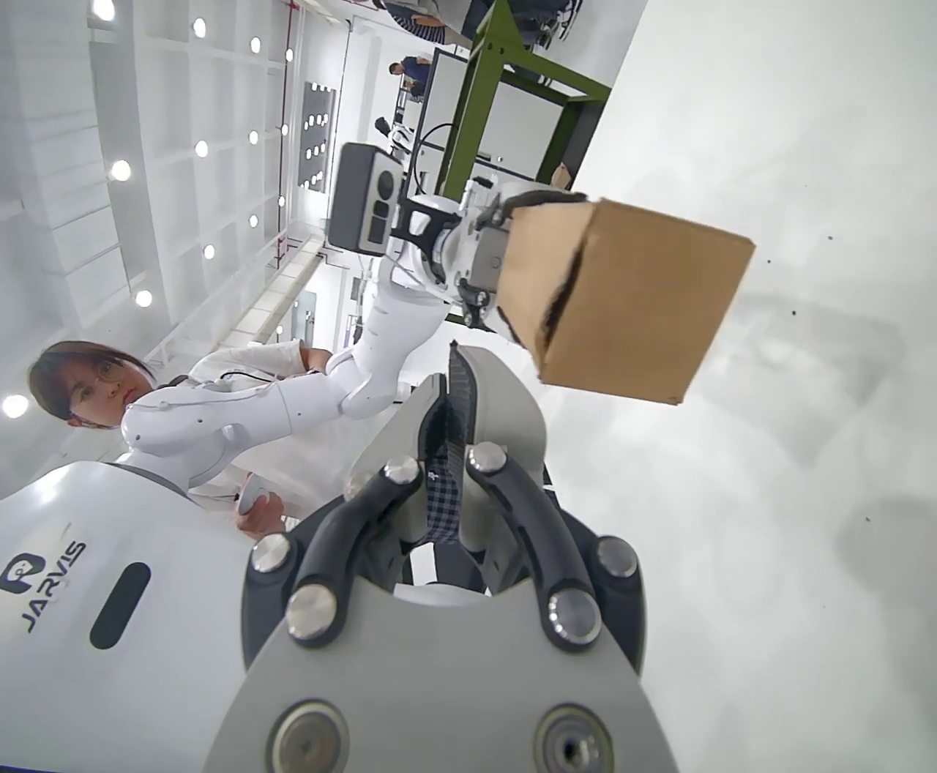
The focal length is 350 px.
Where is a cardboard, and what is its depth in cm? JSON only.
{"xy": [616, 299], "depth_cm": 14.4}
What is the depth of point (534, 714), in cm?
4.8
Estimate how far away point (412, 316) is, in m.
0.45
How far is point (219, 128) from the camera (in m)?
4.43
